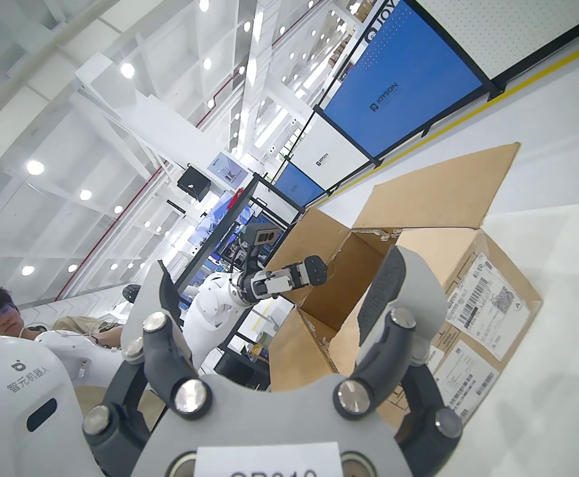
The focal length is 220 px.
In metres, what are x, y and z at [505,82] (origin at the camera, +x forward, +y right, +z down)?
(1.499, 1.739, -1.224)

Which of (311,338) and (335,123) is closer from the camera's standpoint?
(311,338)

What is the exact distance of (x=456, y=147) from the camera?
1.641 metres

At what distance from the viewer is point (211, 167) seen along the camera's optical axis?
3813mm

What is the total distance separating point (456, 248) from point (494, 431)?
217 millimetres

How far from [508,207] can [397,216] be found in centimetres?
112.2

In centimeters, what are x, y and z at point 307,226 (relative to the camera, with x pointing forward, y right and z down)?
(55.2, 6.1, -2.5)

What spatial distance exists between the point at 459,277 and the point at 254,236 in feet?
1.024

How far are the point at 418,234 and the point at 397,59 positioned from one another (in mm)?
2317

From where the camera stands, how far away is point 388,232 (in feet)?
1.288

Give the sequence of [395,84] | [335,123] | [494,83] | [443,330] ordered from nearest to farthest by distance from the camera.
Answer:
[443,330] → [494,83] → [395,84] → [335,123]

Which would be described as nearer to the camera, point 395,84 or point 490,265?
point 490,265

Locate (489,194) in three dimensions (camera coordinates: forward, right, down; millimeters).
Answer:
(232, 233, -49)

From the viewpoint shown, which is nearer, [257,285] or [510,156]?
[510,156]

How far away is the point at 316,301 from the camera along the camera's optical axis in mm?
526

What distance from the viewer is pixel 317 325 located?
480 mm

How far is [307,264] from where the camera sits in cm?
42.3

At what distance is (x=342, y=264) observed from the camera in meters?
0.533

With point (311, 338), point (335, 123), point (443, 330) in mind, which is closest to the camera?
point (443, 330)

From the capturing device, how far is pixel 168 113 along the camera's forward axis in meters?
3.733

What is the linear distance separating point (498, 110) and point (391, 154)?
127.1 cm

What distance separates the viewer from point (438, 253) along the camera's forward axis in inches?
10.10

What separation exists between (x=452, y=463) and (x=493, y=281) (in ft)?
0.741
